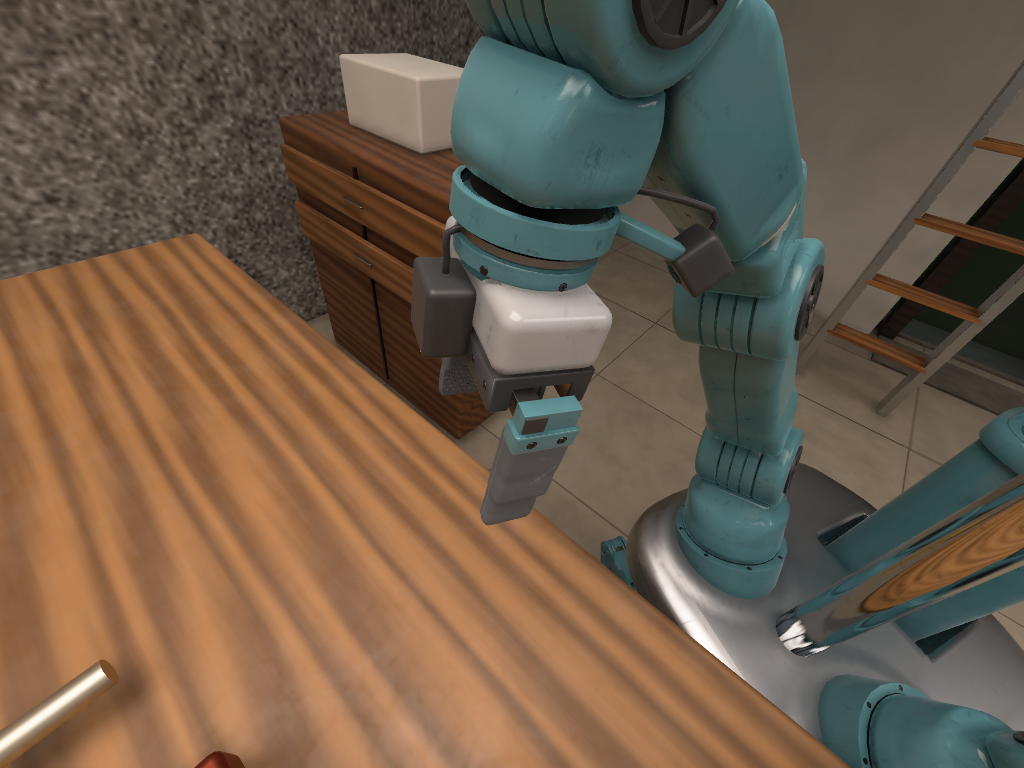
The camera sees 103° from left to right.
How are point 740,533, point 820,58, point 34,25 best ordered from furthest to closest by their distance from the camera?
point 820,58
point 34,25
point 740,533

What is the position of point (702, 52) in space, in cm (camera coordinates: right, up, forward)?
(5.8, 10.1, 12.5)

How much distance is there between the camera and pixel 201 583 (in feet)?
1.531

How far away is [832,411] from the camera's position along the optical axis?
6.343 feet

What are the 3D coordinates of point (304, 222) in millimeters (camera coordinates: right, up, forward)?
(-747, 581, 1479)

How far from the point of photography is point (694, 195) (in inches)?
7.36

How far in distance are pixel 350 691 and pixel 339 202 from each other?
126.3cm

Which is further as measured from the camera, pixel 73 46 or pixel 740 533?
pixel 73 46

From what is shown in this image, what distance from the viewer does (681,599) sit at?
58.9 cm

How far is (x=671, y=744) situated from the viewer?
15.94 inches

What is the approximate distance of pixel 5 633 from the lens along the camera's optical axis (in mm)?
417

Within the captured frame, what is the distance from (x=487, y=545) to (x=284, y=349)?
1.719 feet

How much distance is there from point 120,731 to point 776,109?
0.667 meters

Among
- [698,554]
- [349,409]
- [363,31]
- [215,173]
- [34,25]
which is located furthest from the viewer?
[363,31]

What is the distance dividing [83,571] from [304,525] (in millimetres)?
229

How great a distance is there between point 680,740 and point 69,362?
1.022 meters

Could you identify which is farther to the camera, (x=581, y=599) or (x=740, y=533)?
(x=740, y=533)

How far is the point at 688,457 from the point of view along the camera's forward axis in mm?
1652

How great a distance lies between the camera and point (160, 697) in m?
0.393

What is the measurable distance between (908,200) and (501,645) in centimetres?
283.8

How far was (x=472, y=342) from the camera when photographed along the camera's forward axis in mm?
187

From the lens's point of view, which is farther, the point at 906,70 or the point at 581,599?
the point at 906,70

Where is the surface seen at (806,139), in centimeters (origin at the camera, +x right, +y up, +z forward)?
(157.6, 130.9, 220.0)
